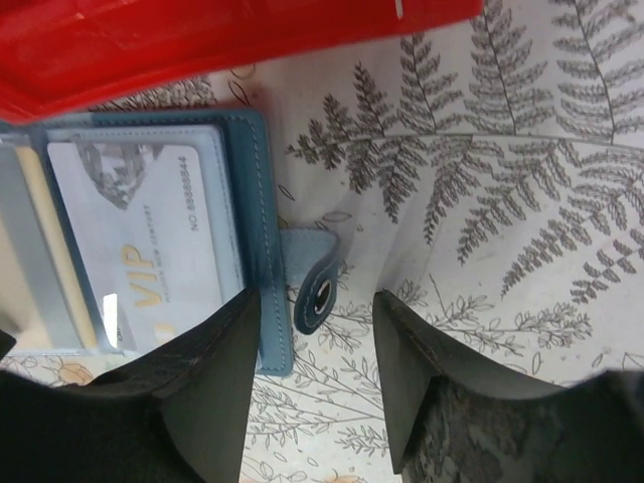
### between the spot at (355,353) and the spot at (231,157) which is further from camera
The spot at (355,353)

### Please report how much more distance separates the camera from the spot at (109,234) than from the spot at (579,129). (Unit: centimetres)
3.5 cm

### What distance is the spot at (322,350) from the camera at, in centimetres?
16.9 cm

### How far does the spot at (330,260) lie from the point of view of this shot, in centimetres?
14.9 cm

### How far does the spot at (285,253) lie from the point of view of this shot, in centimetres?
15.2 cm

